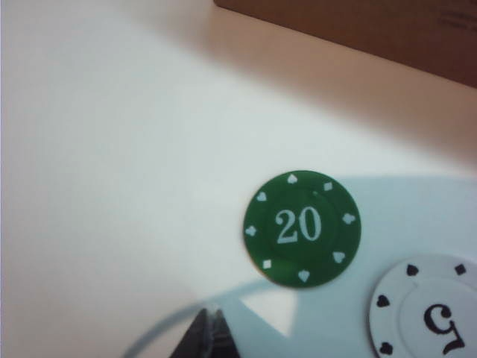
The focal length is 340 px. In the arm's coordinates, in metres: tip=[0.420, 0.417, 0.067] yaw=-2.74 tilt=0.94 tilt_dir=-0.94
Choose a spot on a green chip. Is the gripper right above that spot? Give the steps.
Green chip: at (302, 224)
Going straight down, the gripper lands at: (234, 309)
Offset right in the picture ≈ 0.024 m
Offset up in the picture ≈ 0.027 m
Picture right, in the arm's axes = (cos(yaw), sin(yaw)) = (cos(-2.74), sin(-2.74)) = (-0.920, -0.391)
Picture up, in the arm's axes = (-sin(yaw), cos(yaw)) = (0.391, -0.920)
Move = offset right · picture right + offset up · picture up = 0.024 · (-0.920, -0.391) + 0.027 · (0.391, -0.920) = (-0.012, -0.034) m
Target = tip + move = (0.420, 0.417) + (-0.012, -0.034) = (0.408, 0.383) m
Distance to move = √((-0.012)² + (-0.034)²) = 0.036 m
Lined up (within 0.02 m)? 0.036 ≥ 0.02, so no
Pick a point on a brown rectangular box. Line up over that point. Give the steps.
Brown rectangular box: at (428, 35)
Going straight down, the gripper lands at: (234, 309)
Offset right in the picture ≈ 0.066 m
Offset up in the picture ≈ 0.077 m
Picture right, in the arm's axes = (cos(yaw), sin(yaw)) = (cos(-2.74), sin(-2.74)) = (-0.920, -0.391)
Picture up, in the arm's axes = (-sin(yaw), cos(yaw)) = (0.391, -0.920)
Move = offset right · picture right + offset up · picture up = 0.066 · (-0.920, -0.391) + 0.077 · (0.391, -0.920) = (-0.031, -0.097) m
Target = tip + move = (0.420, 0.417) + (-0.031, -0.097) = (0.389, 0.320) m
Distance to move = √((-0.031)² + (-0.097)²) = 0.102 m
Lined up to begin with (within 0.02 m)? 0.102 ≥ 0.02, so no
